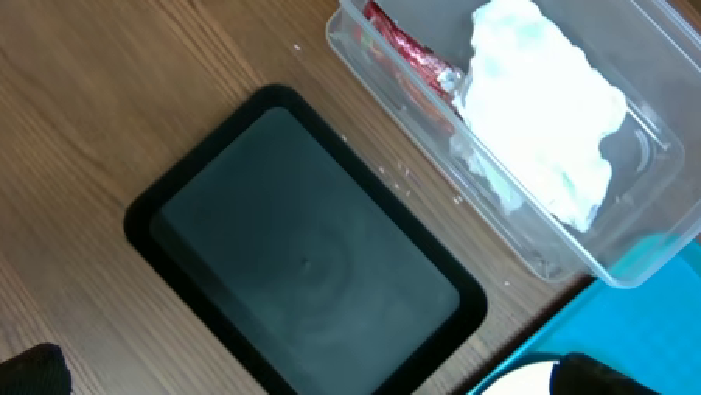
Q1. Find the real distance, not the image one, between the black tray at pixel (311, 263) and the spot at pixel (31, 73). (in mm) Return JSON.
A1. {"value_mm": 310}

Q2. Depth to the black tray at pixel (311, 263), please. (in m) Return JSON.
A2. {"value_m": 0.451}

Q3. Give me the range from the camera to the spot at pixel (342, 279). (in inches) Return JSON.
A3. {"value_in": 17.8}

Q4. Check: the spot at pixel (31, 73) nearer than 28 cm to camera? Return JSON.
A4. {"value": false}

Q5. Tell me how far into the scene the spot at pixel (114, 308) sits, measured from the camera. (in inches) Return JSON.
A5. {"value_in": 16.8}

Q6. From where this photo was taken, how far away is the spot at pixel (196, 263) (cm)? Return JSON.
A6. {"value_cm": 43.9}

